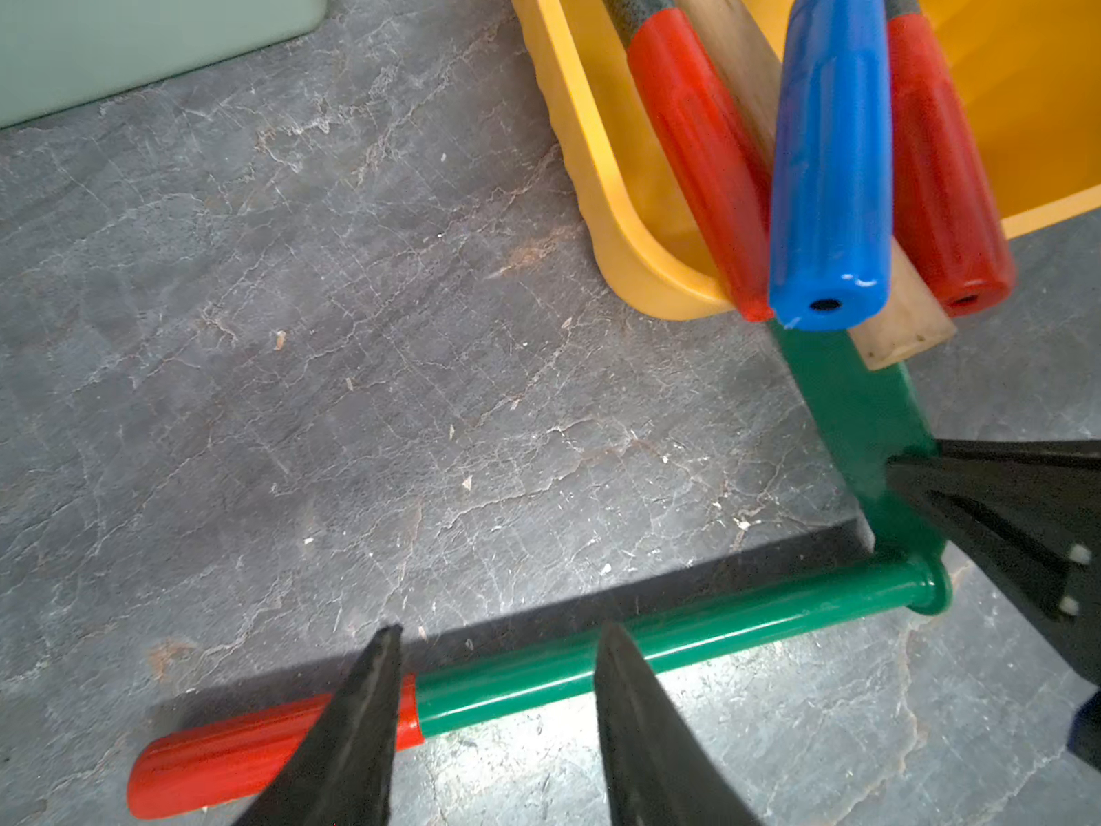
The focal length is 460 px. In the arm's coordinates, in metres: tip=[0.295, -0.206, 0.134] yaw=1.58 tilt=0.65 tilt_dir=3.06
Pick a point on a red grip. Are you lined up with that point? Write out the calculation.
Red grip: at (722, 173)
Going straight down, the gripper lands at: (478, 568)
Offset right in the picture ≈ 0.077 m
Offset up in the picture ≈ 0.128 m
Picture right, in the arm's axes = (cos(yaw), sin(yaw)) = (cos(1.58), sin(1.58)) = (-0.009, 1.000)
Picture up, in the arm's axes = (-sin(yaw), cos(yaw)) = (-1.000, -0.009)
Move = offset right × picture right + offset up × picture up = 0.077 × (-0.009, 1.000) + 0.128 × (-1.000, -0.009) = (-0.129, 0.076) m
New position = tip + move = (0.295, -0.206) + (-0.129, 0.076) = (0.166, -0.130) m
Distance to move = √((-0.129)² + 0.076²) = 0.150 m
Lined up (within 0.02 m)? 0.150 ≥ 0.02, so no
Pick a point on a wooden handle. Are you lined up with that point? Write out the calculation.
Wooden handle: at (910, 325)
Going straight down, the gripper lands at: (478, 568)
Offset right in the picture ≈ 0.129 m
Offset up in the picture ≈ 0.079 m
Picture right, in the arm's axes = (cos(yaw), sin(yaw)) = (cos(1.58), sin(1.58)) = (-0.009, 1.000)
Picture up, in the arm's axes = (-sin(yaw), cos(yaw)) = (-1.000, -0.009)
Move = offset right × picture right + offset up × picture up = 0.129 × (-0.009, 1.000) + 0.079 × (-1.000, -0.009) = (-0.080, 0.128) m
New position = tip + move = (0.295, -0.206) + (-0.080, 0.128) = (0.215, -0.078) m
Distance to move = √((-0.080)² + 0.128²) = 0.151 m
Lined up (within 0.02 m)? 0.151 ≥ 0.02, so no
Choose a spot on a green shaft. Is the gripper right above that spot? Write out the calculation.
Green shaft: at (515, 681)
Going straight down, the gripper lands at: (478, 568)
Offset right in the picture ≈ 0.014 m
Offset up in the picture ≈ -0.037 m
Picture right, in the arm's axes = (cos(yaw), sin(yaw)) = (cos(1.58), sin(1.58)) = (-0.009, 1.000)
Picture up, in the arm's axes = (-sin(yaw), cos(yaw)) = (-1.000, -0.009)
Move = offset right × picture right + offset up × picture up = 0.014 × (-0.009, 1.000) + (-0.037) × (-1.000, -0.009) = (0.037, 0.014) m
New position = tip + move = (0.295, -0.206) + (0.037, 0.014) = (0.332, -0.192) m
Distance to move = √(0.037² + 0.014²) = 0.040 m
Lined up (within 0.02 m)? 0.040 ≥ 0.02, so no
